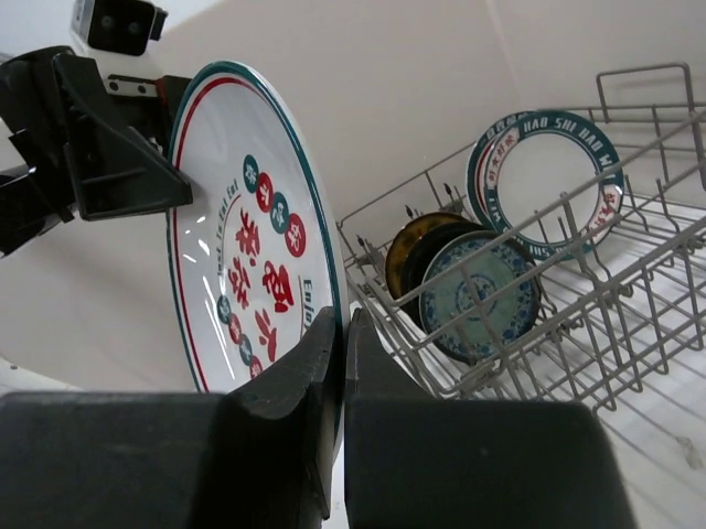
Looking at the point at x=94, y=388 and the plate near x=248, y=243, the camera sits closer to the plate near x=248, y=243.
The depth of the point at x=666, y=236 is 55.4 centimeters.
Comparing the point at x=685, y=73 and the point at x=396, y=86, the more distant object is the point at x=396, y=86.
